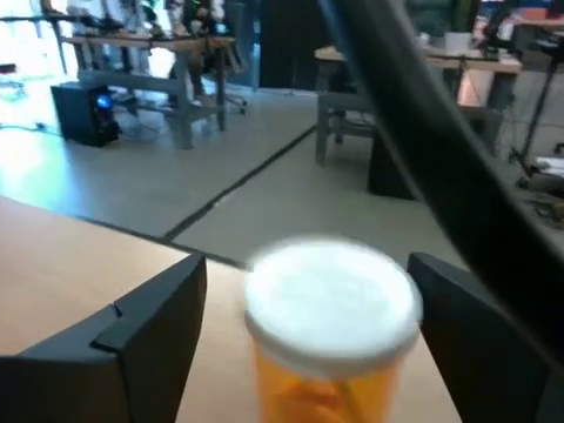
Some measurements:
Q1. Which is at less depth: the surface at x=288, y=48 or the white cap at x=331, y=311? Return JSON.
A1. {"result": "white cap at x=331, y=311"}

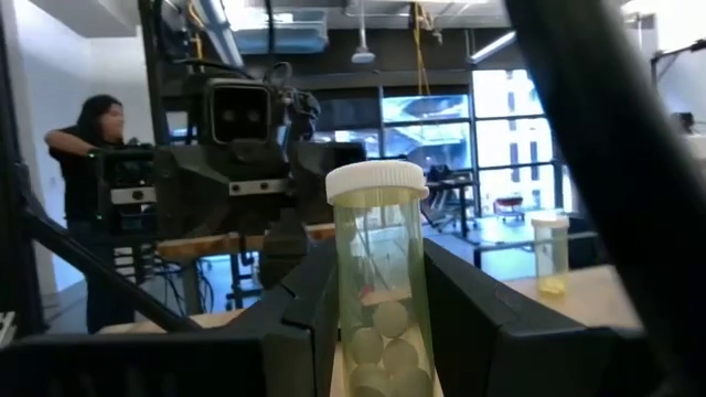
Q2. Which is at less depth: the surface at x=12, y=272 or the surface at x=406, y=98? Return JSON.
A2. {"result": "surface at x=12, y=272"}

